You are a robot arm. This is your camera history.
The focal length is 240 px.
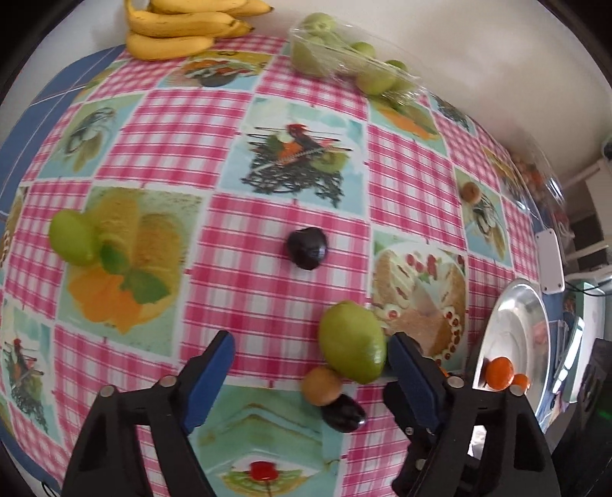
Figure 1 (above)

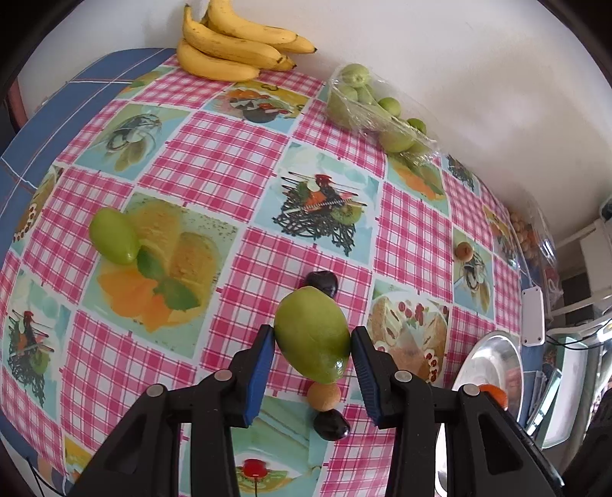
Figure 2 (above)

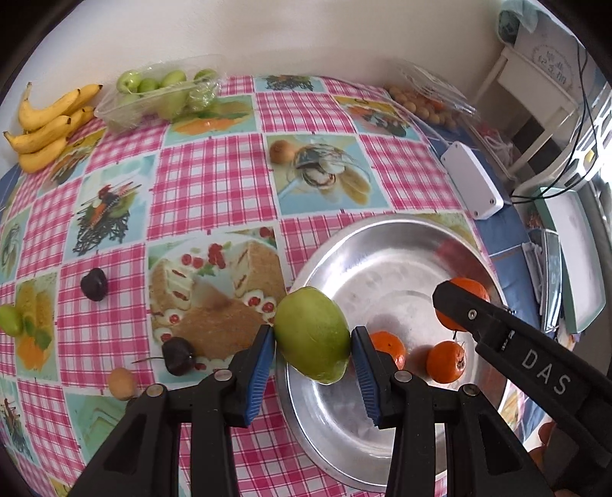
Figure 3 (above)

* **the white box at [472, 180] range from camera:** 24.9 cm
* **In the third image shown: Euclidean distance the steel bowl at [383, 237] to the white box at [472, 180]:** 19.8 cm
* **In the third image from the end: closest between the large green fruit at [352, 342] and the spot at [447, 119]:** the large green fruit at [352, 342]
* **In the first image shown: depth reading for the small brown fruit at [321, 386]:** 12.6 cm
